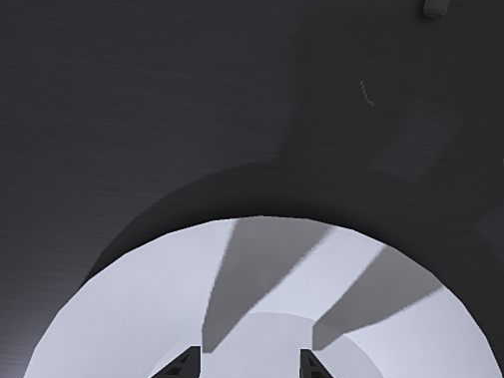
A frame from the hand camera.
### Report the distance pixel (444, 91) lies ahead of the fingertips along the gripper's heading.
0.9 centimetres

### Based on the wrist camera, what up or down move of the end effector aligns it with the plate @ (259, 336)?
0.7 centimetres up

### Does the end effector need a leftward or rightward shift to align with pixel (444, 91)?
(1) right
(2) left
1

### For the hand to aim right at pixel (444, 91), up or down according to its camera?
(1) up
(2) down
1

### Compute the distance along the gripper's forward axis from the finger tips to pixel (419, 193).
1.0 centimetres

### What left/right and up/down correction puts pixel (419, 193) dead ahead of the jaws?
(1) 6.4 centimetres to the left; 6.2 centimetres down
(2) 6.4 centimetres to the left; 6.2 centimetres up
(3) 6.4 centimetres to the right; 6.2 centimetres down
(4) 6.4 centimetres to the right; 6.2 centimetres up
4

